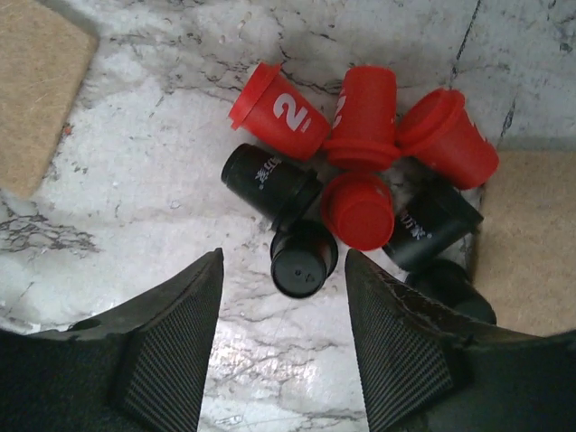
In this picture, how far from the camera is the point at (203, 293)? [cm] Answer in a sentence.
The point at (203, 293) lies at roughly 11.3 cm from the camera.
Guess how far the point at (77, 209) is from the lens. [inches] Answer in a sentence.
The point at (77, 209) sits 8.0 in from the camera.
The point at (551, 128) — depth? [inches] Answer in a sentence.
The camera is separated from the point at (551, 128) by 7.0 in.
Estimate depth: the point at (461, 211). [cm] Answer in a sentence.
In camera coordinates, the point at (461, 211) has a depth of 15.7 cm.
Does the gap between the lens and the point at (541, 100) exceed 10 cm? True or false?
true
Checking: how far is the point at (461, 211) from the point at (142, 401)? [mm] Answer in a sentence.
The distance from the point at (461, 211) to the point at (142, 401) is 143 mm.
